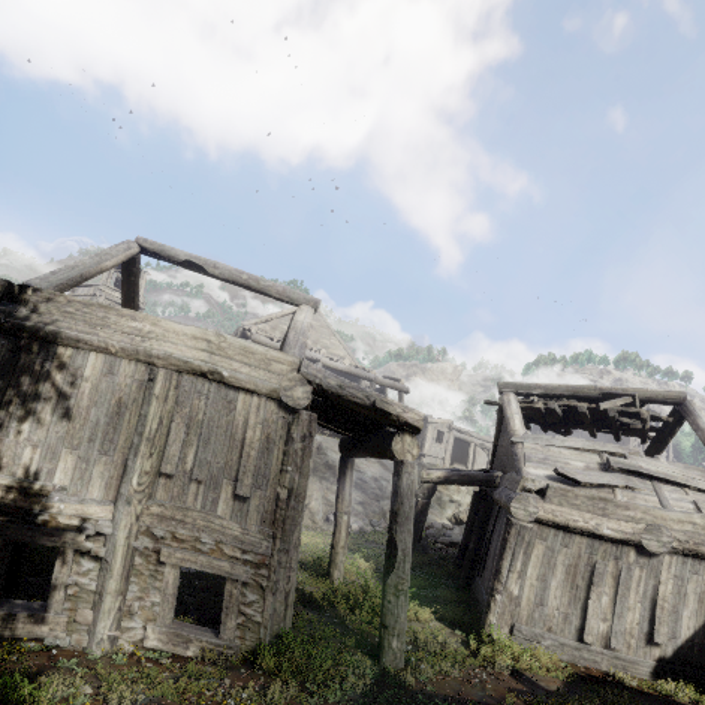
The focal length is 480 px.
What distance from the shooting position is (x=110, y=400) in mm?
7467

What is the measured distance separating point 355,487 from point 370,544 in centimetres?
647

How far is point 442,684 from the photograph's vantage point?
22.9 feet

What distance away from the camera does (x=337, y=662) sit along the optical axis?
23.9 ft

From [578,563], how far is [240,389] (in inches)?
296

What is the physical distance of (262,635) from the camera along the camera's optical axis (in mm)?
7047

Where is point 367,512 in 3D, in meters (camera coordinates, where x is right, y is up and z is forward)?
(0.82, -8.94, 25.68)

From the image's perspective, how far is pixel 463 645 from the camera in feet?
29.1

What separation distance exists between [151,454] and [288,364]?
261 cm

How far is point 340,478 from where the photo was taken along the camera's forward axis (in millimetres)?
12496

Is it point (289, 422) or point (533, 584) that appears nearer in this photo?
point (289, 422)

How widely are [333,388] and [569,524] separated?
5662 mm

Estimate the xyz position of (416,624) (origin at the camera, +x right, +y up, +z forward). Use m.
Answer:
(1.38, -5.88, 9.75)

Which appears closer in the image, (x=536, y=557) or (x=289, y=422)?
(x=289, y=422)

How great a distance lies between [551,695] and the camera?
709 centimetres

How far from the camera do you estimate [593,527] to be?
9.31 meters

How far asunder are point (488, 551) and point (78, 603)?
359 inches

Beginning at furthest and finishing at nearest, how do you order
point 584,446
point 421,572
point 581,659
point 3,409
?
point 421,572 > point 584,446 > point 581,659 > point 3,409

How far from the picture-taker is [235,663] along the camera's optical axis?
21.9 ft

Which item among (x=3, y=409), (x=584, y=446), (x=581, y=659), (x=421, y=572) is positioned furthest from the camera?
(x=421, y=572)

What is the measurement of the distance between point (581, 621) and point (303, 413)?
6.92 m

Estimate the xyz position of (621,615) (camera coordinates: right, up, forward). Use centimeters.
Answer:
(524, -515, 885)
